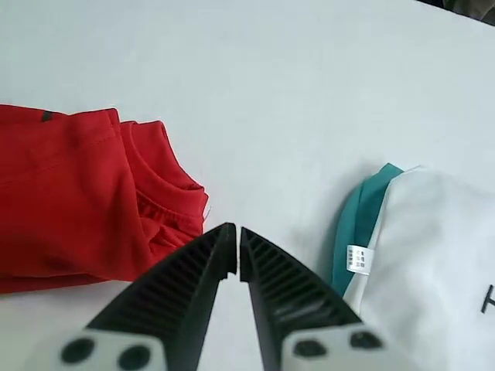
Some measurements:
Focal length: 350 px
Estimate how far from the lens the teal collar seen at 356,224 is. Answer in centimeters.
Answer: 23
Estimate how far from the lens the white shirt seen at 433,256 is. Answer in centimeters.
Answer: 19
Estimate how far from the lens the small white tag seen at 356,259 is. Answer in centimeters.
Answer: 19
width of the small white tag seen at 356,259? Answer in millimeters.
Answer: 14
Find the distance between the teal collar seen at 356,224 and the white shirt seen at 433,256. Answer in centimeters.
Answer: 5
